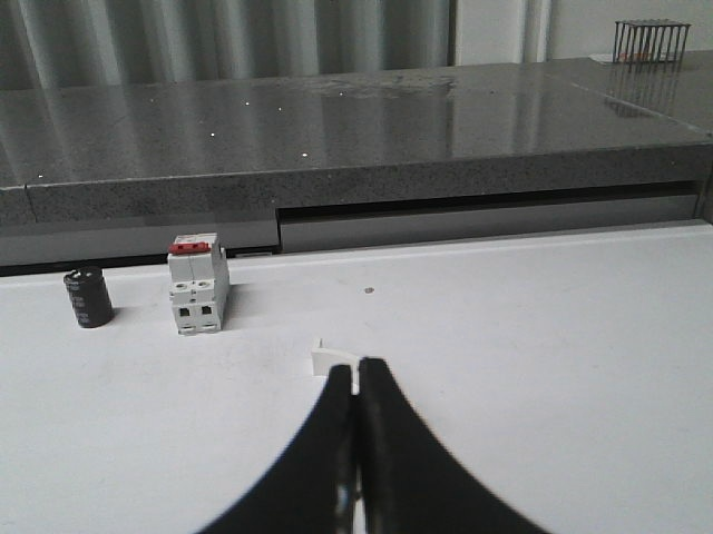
length (the black cylinder at pixel (85,284)): 5.2 cm
depth to the black cylinder at pixel (85,284): 46.2 cm
